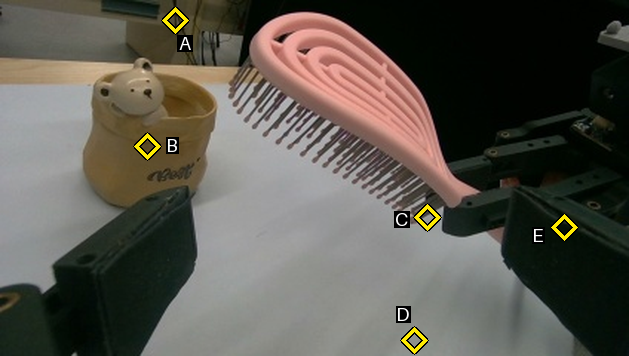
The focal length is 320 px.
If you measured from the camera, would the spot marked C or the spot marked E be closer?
spot marked E

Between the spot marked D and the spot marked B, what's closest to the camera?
spot marked B

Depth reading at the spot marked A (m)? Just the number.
1.425

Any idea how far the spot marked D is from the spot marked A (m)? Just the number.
1.604

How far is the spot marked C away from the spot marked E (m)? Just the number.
0.336

